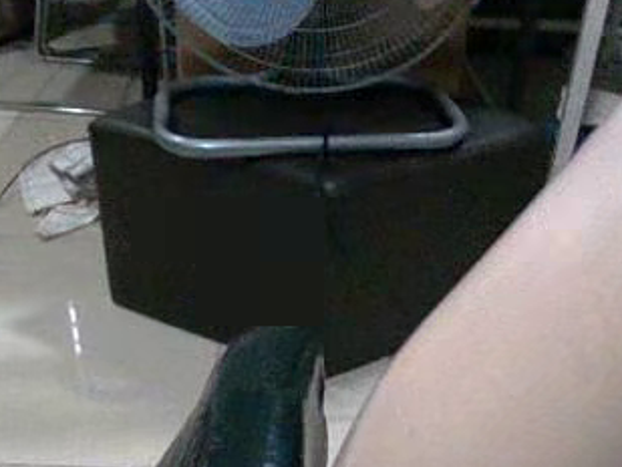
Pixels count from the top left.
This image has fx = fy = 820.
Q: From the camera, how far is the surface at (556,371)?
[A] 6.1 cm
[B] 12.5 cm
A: A
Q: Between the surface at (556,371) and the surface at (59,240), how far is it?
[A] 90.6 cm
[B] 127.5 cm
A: B
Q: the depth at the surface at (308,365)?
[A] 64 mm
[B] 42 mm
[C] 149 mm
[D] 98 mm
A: D
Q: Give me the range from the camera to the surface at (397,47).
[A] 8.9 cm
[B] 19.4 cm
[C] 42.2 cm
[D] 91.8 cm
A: D
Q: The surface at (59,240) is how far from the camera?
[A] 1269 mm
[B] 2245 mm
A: A
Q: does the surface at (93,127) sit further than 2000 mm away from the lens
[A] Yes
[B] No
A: B
